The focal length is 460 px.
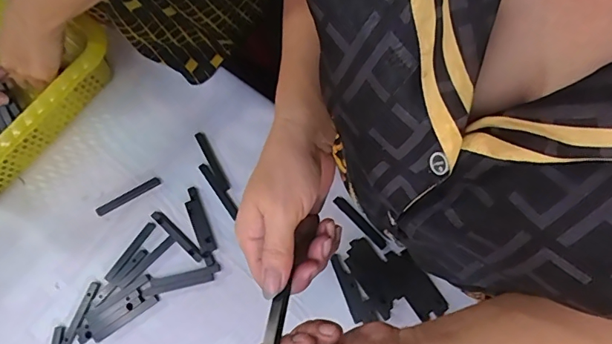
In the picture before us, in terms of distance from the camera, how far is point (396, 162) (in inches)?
10.74

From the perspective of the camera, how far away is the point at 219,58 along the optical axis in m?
0.55

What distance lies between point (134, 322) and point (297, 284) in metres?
0.28

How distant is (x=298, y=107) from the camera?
1.064 feet

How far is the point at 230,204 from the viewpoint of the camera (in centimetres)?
52.4

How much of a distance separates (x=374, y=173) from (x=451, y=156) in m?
0.05

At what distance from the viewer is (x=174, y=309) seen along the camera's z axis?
497mm

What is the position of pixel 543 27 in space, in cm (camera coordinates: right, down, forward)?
(10.8, -6.6, 21.1)

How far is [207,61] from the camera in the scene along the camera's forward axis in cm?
54.6

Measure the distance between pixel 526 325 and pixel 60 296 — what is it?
46.0cm

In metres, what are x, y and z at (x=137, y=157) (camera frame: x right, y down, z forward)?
(-0.195, -0.017, 0.535)

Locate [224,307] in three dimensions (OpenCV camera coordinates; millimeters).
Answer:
(-88, 146, 499)

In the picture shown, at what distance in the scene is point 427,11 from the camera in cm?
22.8

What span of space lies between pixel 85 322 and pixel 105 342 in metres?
0.03

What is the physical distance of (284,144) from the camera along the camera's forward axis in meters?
0.31

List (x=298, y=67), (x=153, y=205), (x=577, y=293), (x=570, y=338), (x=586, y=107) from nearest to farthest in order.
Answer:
(x=586, y=107) < (x=577, y=293) < (x=570, y=338) < (x=298, y=67) < (x=153, y=205)

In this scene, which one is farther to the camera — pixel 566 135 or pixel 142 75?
pixel 142 75

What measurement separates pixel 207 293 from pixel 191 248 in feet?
0.17

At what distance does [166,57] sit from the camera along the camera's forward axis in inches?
20.45

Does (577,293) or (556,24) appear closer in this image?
(556,24)

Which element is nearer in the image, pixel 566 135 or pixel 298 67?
pixel 566 135

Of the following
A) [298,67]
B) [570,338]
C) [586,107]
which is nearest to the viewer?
[586,107]

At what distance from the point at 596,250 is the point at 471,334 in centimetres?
9.7
